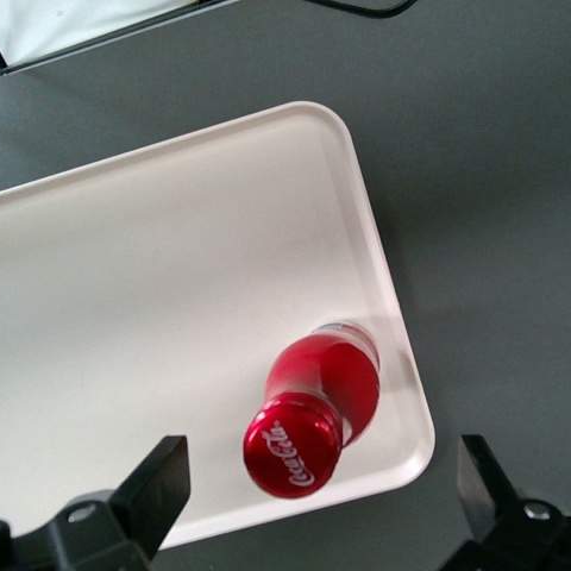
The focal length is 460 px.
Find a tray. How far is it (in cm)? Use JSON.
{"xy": [140, 282], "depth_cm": 31.6}
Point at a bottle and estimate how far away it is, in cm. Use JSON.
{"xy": [290, 458], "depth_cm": 13.0}
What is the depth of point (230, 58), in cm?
31.6
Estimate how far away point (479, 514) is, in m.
0.113
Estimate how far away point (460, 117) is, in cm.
30.9
